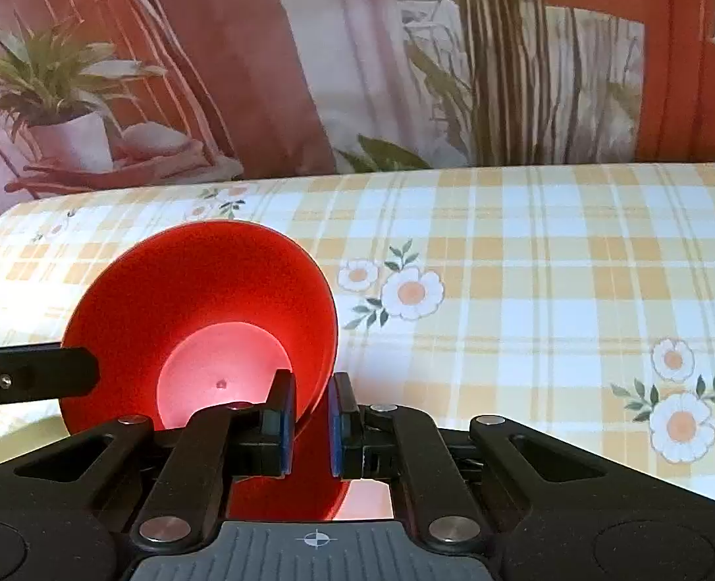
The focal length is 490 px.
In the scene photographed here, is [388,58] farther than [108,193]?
No

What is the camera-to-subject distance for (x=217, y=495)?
6.7 centimetres

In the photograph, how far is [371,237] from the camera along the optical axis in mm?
344

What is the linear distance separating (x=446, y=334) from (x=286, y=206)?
180 millimetres

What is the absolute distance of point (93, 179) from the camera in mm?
582

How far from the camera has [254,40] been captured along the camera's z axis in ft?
1.28

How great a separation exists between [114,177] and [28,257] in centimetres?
17.3

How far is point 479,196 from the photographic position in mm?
348

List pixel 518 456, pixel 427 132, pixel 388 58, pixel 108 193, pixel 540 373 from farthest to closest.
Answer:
1. pixel 108 193
2. pixel 427 132
3. pixel 388 58
4. pixel 540 373
5. pixel 518 456

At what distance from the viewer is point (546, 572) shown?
49 mm

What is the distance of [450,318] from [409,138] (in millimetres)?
223

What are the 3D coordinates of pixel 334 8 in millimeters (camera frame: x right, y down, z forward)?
(-14, -226, 349)

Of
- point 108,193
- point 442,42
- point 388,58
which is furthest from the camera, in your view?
point 108,193

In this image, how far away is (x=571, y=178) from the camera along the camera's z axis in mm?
340

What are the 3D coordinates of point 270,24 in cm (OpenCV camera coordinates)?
(-7.1, -22.7, 37.2)

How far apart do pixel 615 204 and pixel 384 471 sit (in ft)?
0.96

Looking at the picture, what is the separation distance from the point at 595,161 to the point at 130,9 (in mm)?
447

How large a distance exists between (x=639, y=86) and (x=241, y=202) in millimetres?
348

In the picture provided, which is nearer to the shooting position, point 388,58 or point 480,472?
point 480,472

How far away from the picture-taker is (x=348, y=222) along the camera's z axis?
35.9 cm

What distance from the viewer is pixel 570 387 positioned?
0.24 meters

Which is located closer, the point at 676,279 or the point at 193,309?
the point at 193,309

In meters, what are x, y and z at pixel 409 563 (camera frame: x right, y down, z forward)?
(0.007, 0.033, 0.053)
